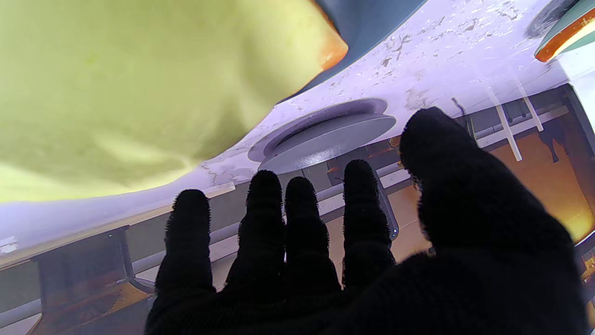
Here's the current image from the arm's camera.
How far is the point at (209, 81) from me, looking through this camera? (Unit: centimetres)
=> approx. 9.4 centimetres
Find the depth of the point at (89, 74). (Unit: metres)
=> approx. 0.070 metres
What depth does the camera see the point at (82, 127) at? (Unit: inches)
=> approx. 3.3 inches
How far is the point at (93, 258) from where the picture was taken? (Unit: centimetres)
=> approx. 38.7 centimetres
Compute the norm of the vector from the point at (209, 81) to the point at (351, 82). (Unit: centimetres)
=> approx. 13.1 centimetres
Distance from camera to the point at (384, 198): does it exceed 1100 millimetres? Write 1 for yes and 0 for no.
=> 0
